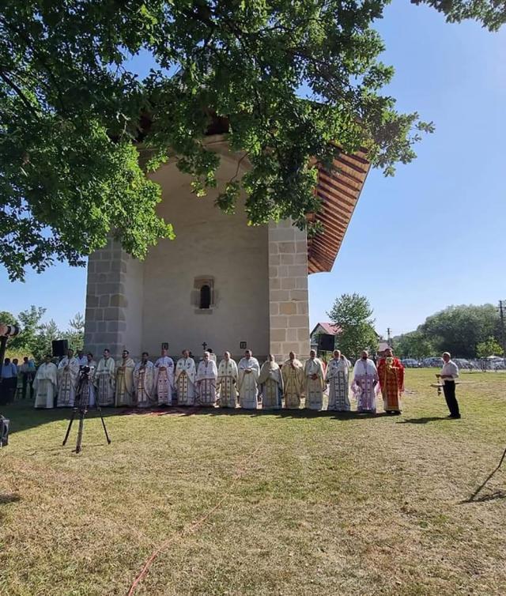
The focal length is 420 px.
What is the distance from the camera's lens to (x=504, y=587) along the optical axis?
2609 mm

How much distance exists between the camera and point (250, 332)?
14414 mm

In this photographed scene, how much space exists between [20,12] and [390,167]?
4.41 m

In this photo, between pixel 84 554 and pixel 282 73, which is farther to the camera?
pixel 282 73

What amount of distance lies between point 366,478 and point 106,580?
3.01 meters

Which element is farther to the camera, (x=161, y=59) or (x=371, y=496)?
(x=161, y=59)

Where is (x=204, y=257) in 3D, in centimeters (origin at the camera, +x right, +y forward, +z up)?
(-177, 1516, 148)

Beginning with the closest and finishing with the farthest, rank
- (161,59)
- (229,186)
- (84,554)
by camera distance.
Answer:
(84,554) → (161,59) → (229,186)

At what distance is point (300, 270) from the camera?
478 inches

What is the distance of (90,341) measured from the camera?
42.1ft

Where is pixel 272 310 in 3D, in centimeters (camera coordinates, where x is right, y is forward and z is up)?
(56, 1211, -36)

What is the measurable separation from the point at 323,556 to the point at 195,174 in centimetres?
474

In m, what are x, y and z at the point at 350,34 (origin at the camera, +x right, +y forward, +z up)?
(1.10, 4.71, 2.97)

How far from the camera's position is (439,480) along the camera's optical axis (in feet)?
15.3

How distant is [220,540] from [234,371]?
24.8 ft

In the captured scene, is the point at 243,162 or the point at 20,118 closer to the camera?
the point at 20,118

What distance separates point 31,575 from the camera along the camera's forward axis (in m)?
2.78

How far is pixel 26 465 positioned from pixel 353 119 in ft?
19.8

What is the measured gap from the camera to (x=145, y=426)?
7945 mm

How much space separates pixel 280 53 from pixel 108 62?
1.93 meters

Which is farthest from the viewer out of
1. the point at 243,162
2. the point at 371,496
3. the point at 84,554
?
the point at 243,162

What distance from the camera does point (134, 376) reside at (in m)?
11.2

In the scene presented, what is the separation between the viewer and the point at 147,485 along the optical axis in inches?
177
